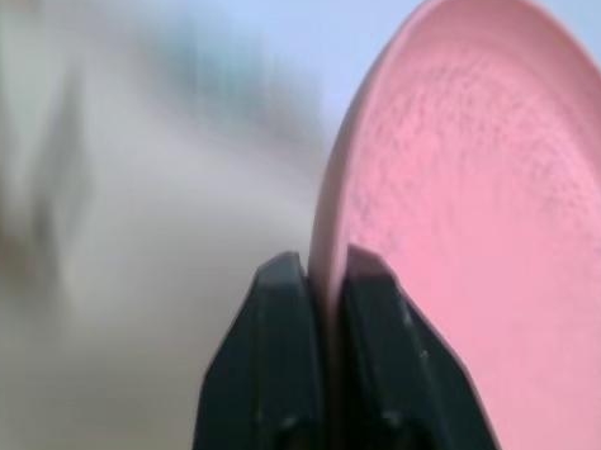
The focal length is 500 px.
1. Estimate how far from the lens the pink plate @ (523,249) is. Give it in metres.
Approx. 0.168 metres
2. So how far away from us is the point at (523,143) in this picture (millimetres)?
Approx. 176 millimetres
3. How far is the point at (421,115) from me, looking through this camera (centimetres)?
Approx. 14.2 centimetres
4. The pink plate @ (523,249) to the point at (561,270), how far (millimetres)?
Approx. 26 millimetres
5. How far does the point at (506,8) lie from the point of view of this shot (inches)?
Approx. 6.3 inches
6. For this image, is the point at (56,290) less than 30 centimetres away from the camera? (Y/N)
Y
